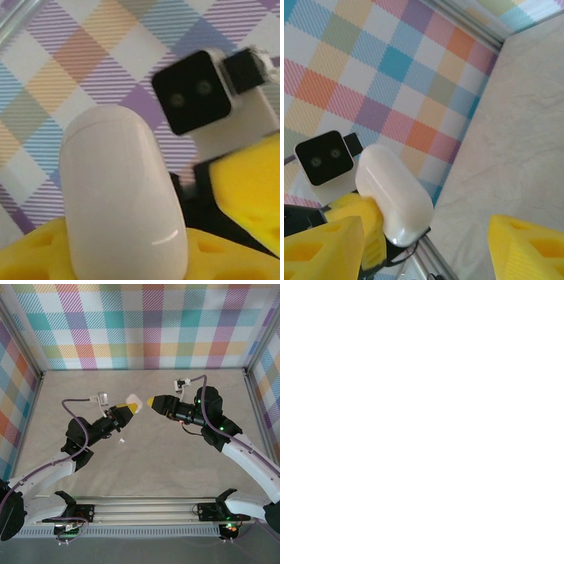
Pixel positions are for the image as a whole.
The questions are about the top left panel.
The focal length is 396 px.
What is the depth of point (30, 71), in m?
0.837
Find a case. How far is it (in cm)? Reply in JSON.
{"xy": [119, 200], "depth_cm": 6.5}
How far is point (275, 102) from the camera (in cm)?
70.1
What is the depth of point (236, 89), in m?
0.214
